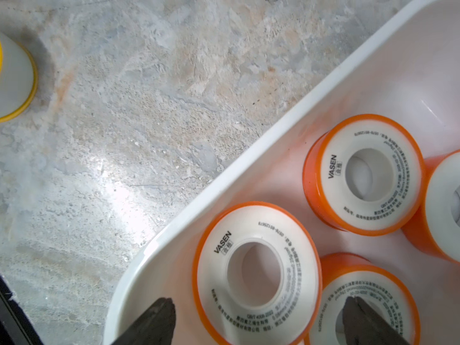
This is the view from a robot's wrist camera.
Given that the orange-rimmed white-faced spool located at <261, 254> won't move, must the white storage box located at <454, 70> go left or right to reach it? left
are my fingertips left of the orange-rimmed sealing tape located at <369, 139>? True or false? true
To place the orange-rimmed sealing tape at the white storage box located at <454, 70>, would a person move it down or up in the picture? up
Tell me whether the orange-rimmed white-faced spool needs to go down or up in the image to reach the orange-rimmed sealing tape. up
